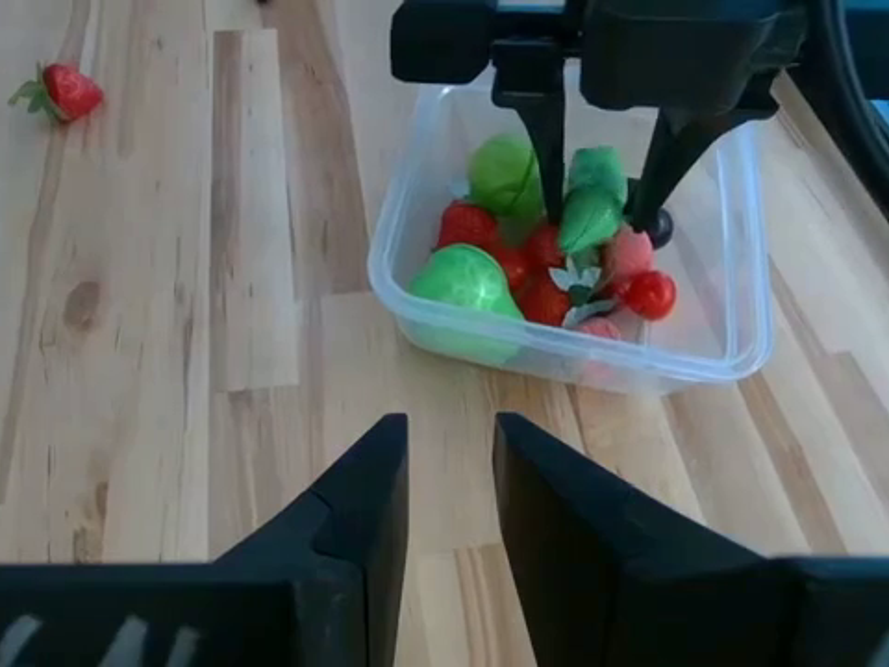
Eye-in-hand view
> If the aim is to nudge the red berry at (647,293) so it ends up nearer the strawberry at (467,221), should the gripper contact the red berry on its right or left side from the camera's perspective?
Right.
> Suppose the photo fades out column by column, beginning on the right. Is the red berry gone before the middle of the picture?
Yes.
